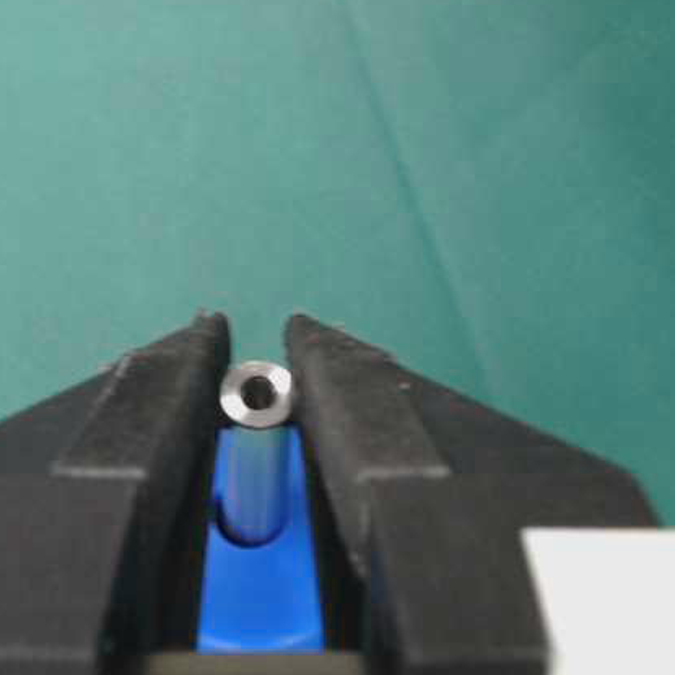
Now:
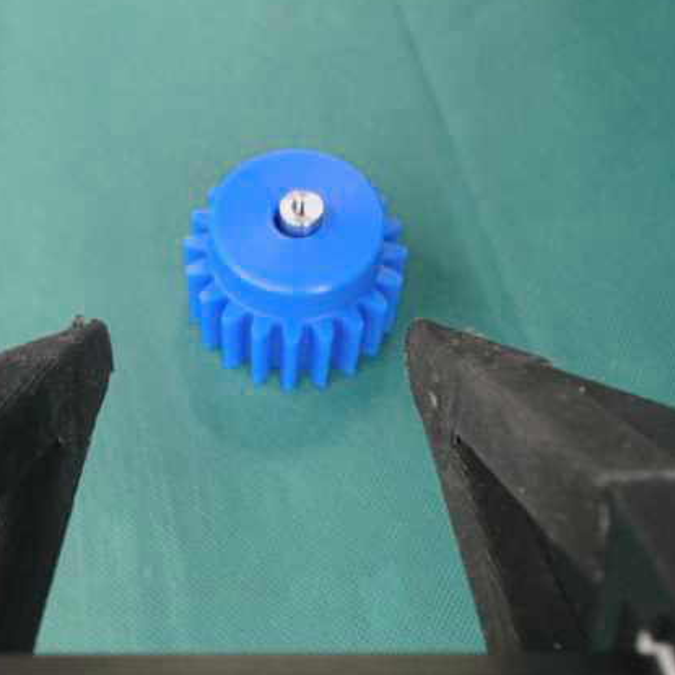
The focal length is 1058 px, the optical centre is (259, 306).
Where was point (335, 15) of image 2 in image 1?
[304, 140]
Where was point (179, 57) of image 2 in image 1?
[92, 202]
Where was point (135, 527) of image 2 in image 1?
out of view
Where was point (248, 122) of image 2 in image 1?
[184, 300]
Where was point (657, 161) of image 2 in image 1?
out of view
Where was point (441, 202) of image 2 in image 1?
hidden
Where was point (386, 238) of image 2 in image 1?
hidden
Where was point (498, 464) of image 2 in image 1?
on the gripper
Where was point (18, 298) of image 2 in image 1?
out of view
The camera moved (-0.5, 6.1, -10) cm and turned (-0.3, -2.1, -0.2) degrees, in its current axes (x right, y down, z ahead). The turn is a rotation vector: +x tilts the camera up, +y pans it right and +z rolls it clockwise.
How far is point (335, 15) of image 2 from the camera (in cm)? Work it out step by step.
Match in image 1: (304, 140)
Lens distortion: small
Corrected for the turn = (304, 140) rotated by (0.3, 2.1, 0.2) degrees = (344, 134)
Shift in y = 134 - 15 = 119 px
Pixels from centre = 134 - 306 = -172 px
Depth = (focal length × move down - pixels from centre × move ahead) / shift = (1058 × 6.1 - (-172) × (-10)) / 119 = (6453.8 - 1720) / 119 = 4733.8 / 119 = 39.8 cm
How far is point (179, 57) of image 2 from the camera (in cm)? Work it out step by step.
Match in image 1: (92, 202)
Lens distortion: small
Corrected for the turn = (92, 202) rotated by (0.3, 2.1, 0.2) degrees = (132, 196)
Shift in y = 196 - 57 = 139 px
Pixels from centre = 196 - 306 = -110 px
Depth = (focal length × move down - pixels from centre × move ahead) / shift = (1058 × 6.1 - (-110) × (-10)) / 139 = (6453.8 - 1100) / 139 = 5353.8 / 139 = 38.5 cm
